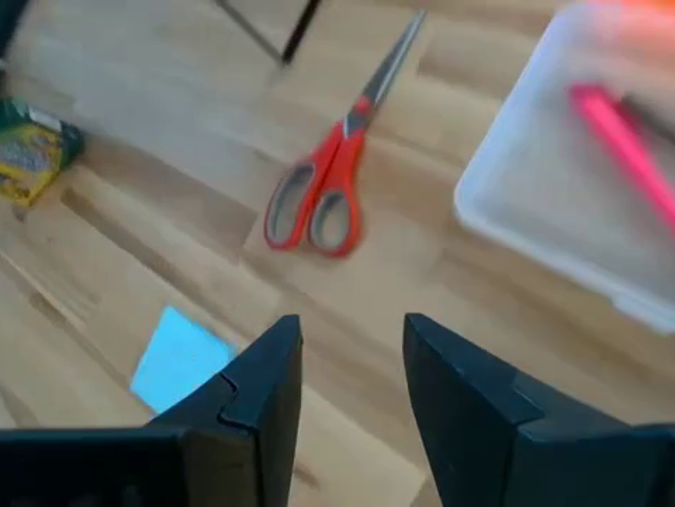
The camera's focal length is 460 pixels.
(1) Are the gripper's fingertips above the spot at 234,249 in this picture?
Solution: no
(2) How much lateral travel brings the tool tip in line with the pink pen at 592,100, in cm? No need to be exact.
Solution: 15 to the right
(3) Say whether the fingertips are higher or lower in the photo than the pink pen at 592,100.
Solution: lower
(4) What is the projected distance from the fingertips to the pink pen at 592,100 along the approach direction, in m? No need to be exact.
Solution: 0.18
